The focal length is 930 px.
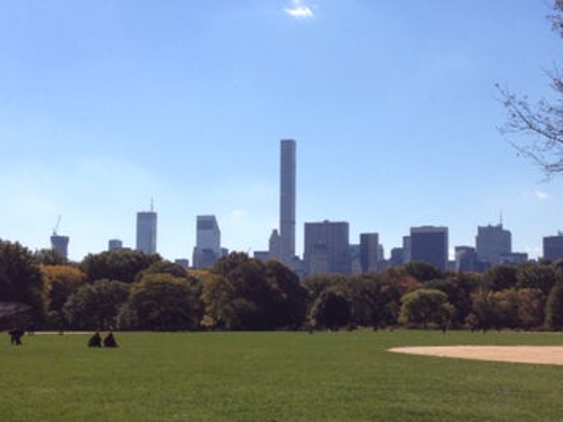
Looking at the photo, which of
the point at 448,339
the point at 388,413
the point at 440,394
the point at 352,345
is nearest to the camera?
the point at 388,413

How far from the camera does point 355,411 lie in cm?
1572

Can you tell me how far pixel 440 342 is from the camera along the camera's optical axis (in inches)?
2441

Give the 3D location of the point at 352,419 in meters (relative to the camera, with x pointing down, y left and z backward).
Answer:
(3.28, -1.12, -14.62)

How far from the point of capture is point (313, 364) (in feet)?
101

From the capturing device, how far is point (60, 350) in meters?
42.1

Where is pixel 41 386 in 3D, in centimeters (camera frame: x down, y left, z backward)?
(383, 520, -2075)

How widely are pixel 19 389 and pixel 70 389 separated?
1014 mm

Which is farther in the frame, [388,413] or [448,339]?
[448,339]

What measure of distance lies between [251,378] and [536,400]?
798 centimetres

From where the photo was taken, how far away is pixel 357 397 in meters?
18.3

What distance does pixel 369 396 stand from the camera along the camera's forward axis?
18.7 m

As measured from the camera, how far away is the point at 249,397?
59.8 feet

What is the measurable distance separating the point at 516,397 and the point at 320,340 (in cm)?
4494

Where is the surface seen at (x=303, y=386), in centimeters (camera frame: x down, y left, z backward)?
(396, -50, -2103)

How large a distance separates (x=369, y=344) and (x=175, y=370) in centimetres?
3081

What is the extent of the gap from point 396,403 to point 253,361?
52.7ft

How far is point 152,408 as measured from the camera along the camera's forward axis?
53.2 ft

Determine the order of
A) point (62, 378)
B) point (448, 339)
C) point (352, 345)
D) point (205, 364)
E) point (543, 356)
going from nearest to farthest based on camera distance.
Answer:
point (62, 378)
point (205, 364)
point (543, 356)
point (352, 345)
point (448, 339)

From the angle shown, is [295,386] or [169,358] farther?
[169,358]

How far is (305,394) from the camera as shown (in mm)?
18951

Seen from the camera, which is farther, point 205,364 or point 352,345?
point 352,345

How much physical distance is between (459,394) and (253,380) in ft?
18.7
